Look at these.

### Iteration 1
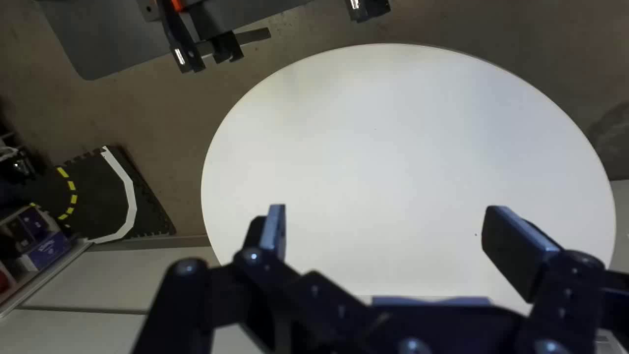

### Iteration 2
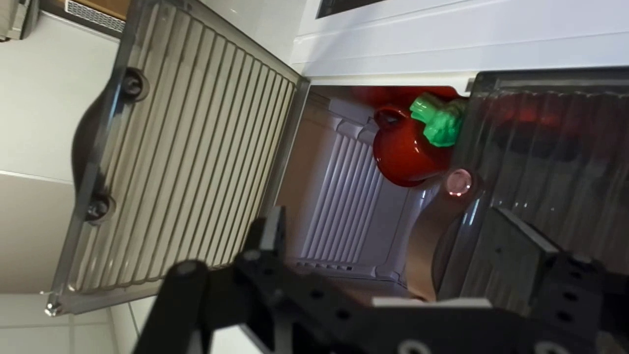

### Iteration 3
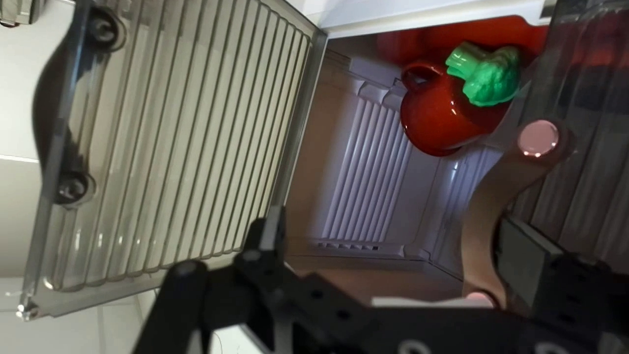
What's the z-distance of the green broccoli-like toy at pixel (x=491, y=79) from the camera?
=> Measured from the camera, the green broccoli-like toy at pixel (x=491, y=79) is 1.0 ft away.
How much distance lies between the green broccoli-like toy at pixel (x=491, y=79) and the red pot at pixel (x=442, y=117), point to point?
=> The distance separating the green broccoli-like toy at pixel (x=491, y=79) and the red pot at pixel (x=442, y=117) is roughly 0.2 ft.
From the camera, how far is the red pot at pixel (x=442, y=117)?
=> As far as I can tell, the red pot at pixel (x=442, y=117) is 1.2 ft from the camera.
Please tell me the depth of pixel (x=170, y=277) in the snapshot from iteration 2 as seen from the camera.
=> The estimated depth of pixel (x=170, y=277) in the snapshot from iteration 2 from the camera is 0.3 ft.
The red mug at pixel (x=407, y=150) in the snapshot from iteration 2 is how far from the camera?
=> Seen from the camera, the red mug at pixel (x=407, y=150) in the snapshot from iteration 2 lies at a depth of 1.4 ft.
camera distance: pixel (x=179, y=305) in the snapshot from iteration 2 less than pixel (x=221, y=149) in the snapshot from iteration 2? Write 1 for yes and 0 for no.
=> 1
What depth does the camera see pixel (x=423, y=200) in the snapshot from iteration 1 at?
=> The z-distance from the camera to pixel (x=423, y=200) in the snapshot from iteration 1 is 2.4 ft.
